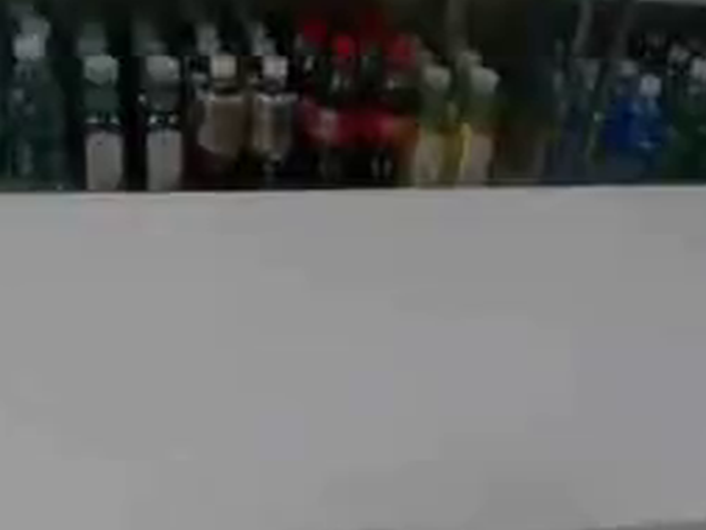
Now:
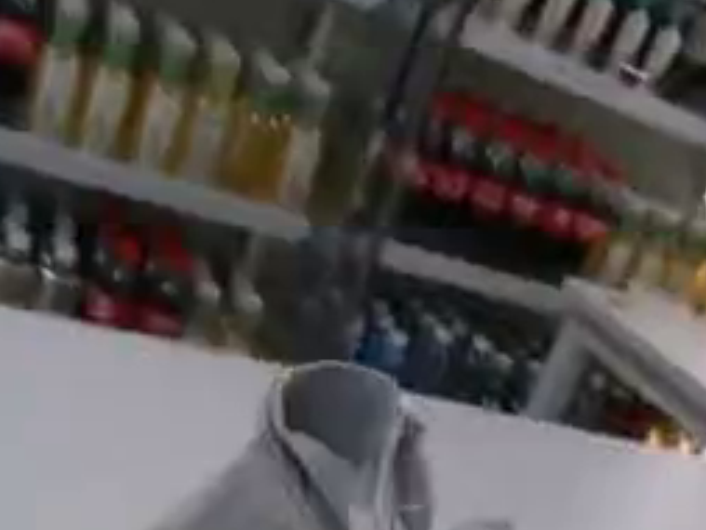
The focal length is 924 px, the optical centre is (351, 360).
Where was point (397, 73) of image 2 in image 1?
out of view
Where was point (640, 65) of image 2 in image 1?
out of view
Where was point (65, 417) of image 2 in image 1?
[609, 348]
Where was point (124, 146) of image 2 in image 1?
out of view
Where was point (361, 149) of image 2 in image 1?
out of view
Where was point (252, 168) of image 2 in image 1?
out of view
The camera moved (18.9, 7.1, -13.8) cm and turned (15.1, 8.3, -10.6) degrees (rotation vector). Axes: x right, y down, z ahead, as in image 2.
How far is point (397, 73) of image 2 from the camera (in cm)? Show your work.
Same point in image 1: out of view, so can't triangulate
Estimated depth ≈ 126.1 cm
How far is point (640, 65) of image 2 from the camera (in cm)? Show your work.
Same point in image 1: out of view, so can't triangulate
Estimated depth ≈ 154.9 cm
